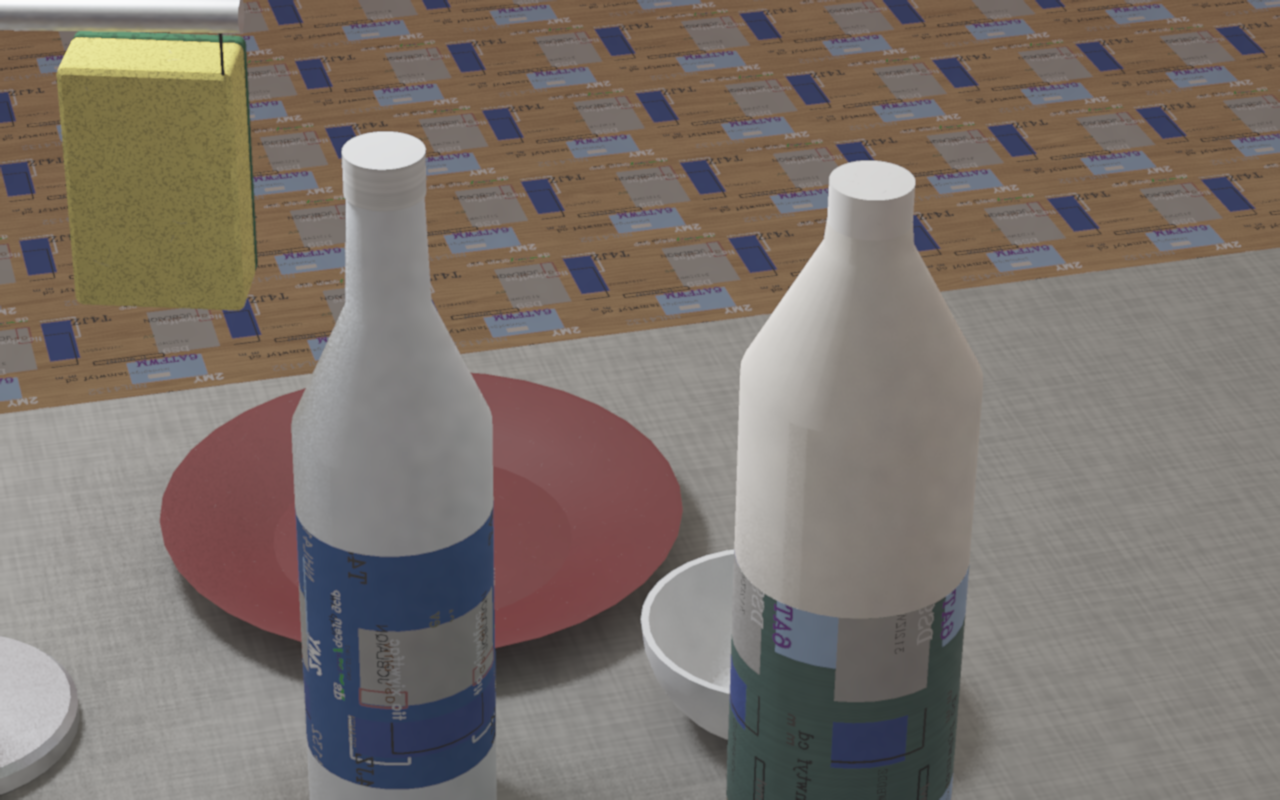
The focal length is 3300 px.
- Estimate the true distance between the bottle at (394,517) and pixel (688,188).
- The distance is about 2.42 metres.
- How far is the bottle at (394,517) from me, looking through this camera?
- The camera is 1.23 metres from the bottle at (394,517).
- In this photo, does pixel (156,735) lie less than 1 metre from the point the shot was taken from?
- No
- How far back from the lens is pixel (240,566)?
- Close to 1.48 metres.
